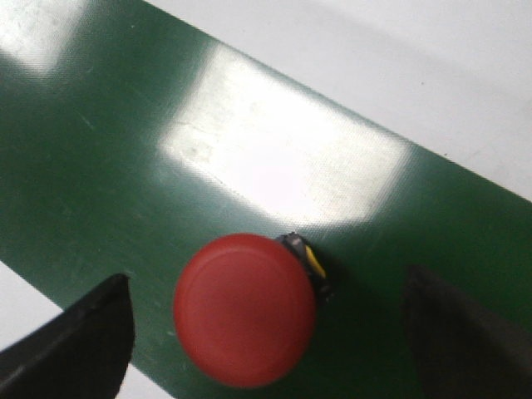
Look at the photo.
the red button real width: 4.0 centimeters
